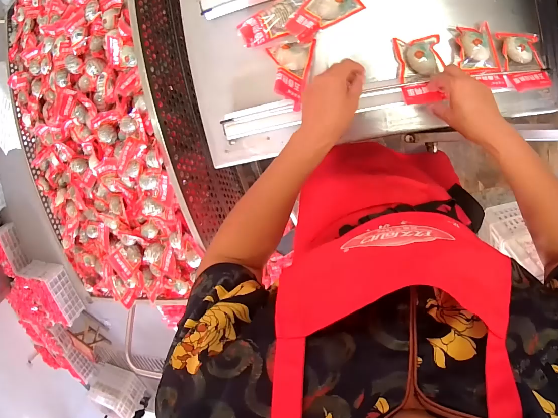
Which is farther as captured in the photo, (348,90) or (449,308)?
(348,90)

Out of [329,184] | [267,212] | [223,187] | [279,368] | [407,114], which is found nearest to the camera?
[279,368]

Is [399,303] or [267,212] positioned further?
[267,212]

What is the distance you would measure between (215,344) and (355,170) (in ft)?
1.54

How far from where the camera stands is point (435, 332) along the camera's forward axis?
0.655ft

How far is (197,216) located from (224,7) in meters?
0.46

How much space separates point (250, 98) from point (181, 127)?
232 millimetres

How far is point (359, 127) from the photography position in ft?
1.72

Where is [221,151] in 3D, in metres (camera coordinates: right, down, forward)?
(-0.117, -0.111, 0.603)

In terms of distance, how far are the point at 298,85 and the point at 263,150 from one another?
15.9cm

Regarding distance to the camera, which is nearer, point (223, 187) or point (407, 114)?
point (407, 114)

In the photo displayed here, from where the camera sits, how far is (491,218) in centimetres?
125.2

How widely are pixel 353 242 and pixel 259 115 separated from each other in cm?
31.0

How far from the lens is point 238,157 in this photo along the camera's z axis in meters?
0.60

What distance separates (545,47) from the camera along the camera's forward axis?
363 millimetres

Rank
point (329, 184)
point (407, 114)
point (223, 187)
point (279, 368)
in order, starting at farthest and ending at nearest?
point (223, 187), point (329, 184), point (407, 114), point (279, 368)

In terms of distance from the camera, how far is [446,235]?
0.879ft

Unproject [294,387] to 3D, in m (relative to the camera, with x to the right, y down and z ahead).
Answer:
(0.004, 0.129, 0.196)

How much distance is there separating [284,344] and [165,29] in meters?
0.74

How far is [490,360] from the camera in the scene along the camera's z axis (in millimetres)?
165

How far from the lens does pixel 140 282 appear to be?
2.860ft

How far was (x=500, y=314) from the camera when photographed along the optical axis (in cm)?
19.2

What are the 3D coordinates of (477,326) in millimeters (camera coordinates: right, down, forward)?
(152, 101, 200)
